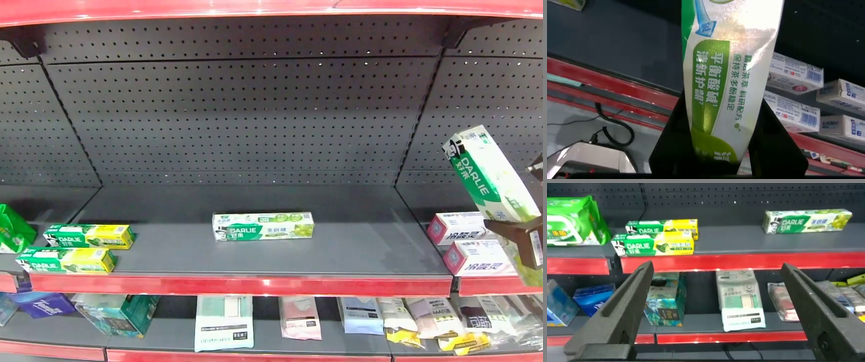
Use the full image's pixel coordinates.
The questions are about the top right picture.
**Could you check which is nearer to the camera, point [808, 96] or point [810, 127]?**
point [810, 127]

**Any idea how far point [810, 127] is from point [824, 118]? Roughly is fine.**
Around 10 centimetres, point to point.

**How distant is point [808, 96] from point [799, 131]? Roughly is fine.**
It's about 11 centimetres.

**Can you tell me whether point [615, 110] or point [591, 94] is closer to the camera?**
Point [591, 94].

